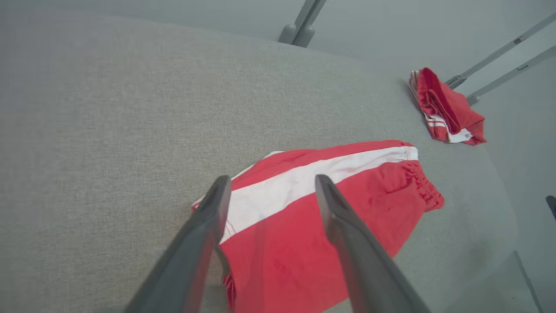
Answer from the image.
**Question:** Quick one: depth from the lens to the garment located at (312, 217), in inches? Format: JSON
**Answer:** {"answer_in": 9.0}

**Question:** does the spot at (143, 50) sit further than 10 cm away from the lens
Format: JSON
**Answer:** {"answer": true}

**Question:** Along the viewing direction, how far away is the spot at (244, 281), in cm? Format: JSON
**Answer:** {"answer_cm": 16.1}

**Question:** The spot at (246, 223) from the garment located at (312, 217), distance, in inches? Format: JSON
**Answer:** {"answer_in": 3.3}

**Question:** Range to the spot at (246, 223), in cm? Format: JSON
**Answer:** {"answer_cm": 17.5}

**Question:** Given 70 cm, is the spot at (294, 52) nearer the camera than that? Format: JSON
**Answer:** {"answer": true}

